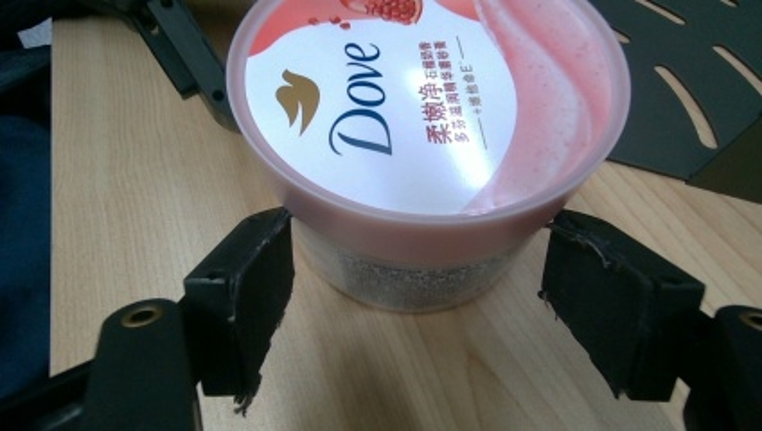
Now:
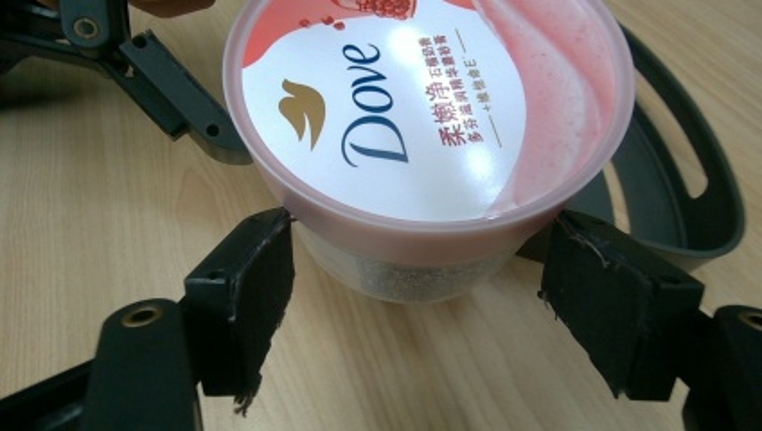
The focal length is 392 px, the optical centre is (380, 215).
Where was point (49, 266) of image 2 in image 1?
[174, 214]
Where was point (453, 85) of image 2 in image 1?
moved
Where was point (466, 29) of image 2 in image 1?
moved
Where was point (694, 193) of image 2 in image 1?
out of view
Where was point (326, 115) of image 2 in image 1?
moved
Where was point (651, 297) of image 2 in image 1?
on the gripper
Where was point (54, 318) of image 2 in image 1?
hidden
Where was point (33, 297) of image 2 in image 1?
[160, 252]
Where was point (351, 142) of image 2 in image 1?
moved
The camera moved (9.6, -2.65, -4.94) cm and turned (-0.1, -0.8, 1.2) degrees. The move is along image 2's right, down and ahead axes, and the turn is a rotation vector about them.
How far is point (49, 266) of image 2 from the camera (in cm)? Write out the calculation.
In image 1: (174, 214)
Lens distortion: small
Without the rotation = (174, 214) rotated by (0.1, 0.8, -1.2) degrees = (181, 218)
Disparity in x = 181 − 49 = 132 px
Pixels from centre = 181 − 380 = -199 px
Depth = (focal length × move right − pixels from centre × move ahead) ÷ disparity = (392 × 9.6 − (-199) × (-4.94)) ÷ 132 = (3763.2 − 983.06) ÷ 132 = 2780.14 ÷ 132 = 21.1 cm
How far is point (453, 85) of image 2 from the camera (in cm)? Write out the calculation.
In image 1: it moved, so can't triangulate
Depth ≈ 7.5 cm
